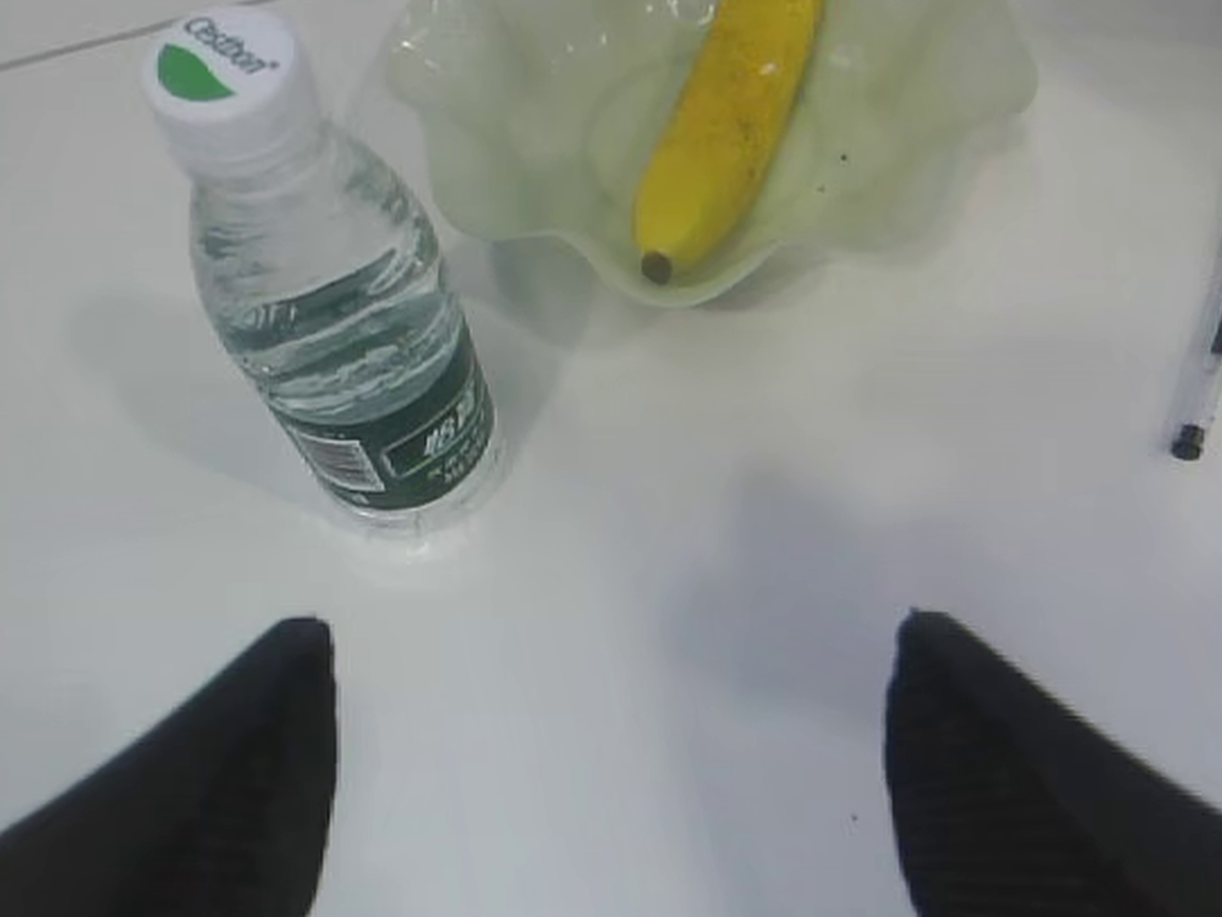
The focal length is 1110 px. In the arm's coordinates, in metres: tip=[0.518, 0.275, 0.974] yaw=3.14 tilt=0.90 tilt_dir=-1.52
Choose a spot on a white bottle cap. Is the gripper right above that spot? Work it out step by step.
White bottle cap: at (233, 98)
Spot straight below the gripper: (646, 910)
Error right in the image ≈ -0.072 m
Error up in the image ≈ 0.121 m
Image right, in the arm's axes = (cos(yaw), sin(yaw)) = (cos(3.14), sin(3.14)) = (-1.000, 0.002)
Image up, in the arm's axes = (-sin(yaw), cos(yaw)) = (-0.002, -1.000)
Move = error right × image right + error up × image up = -0.072 × (-1.000, 0.002) + 0.121 × (-0.002, -1.000) = (0.072, -0.121) m
Target = tip + move = (0.518, 0.275) + (0.072, -0.121) = (0.590, 0.154) m
Length of the move = √(0.072² + (-0.121)²) = 0.141 m
Lined up (within 0.02 m)? 0.141 ≥ 0.02, so no
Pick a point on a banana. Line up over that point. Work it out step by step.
Banana: at (714, 150)
Spot straight below the gripper: (646, 910)
Error right in the image ≈ 0.028 m
Error up in the image ≈ 0.230 m
Image right, in the arm's axes = (cos(yaw), sin(yaw)) = (cos(3.14), sin(3.14)) = (-1.000, 0.002)
Image up, in the arm's axes = (-sin(yaw), cos(yaw)) = (-0.002, -1.000)
Move = error right × image right + error up × image up = 0.028 × (-1.000, 0.002) + 0.230 × (-0.002, -1.000) = (-0.028, -0.230) m
Target = tip + move = (0.518, 0.275) + (-0.028, -0.230) = (0.490, 0.045) m
Length of the move = √((-0.028)² + (-0.230)²) = 0.232 m
Already lined up (within 0.02 m)? 0.232 ≥ 0.02, so no
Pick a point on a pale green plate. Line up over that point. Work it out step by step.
Pale green plate: at (550, 32)
Spot straight below the gripper: (646, 910)
Error right in the image ≈ -0.033 m
Error up in the image ≈ 0.314 m
Image right, in the arm's axes = (cos(yaw), sin(yaw)) = (cos(3.14), sin(3.14)) = (-1.000, 0.002)
Image up, in the arm's axes = (-sin(yaw), cos(yaw)) = (-0.002, -1.000)
Move = error right × image right + error up × image up = -0.033 × (-1.000, 0.002) + 0.314 × (-0.002, -1.000) = (0.032, -0.314) m
Target = tip + move = (0.518, 0.275) + (0.032, -0.314) = (0.550, -0.039) m
Length of the move = √(0.032² + (-0.314)²) = 0.316 m
Already lined up (within 0.02 m)? 0.316 ≥ 0.02, so no
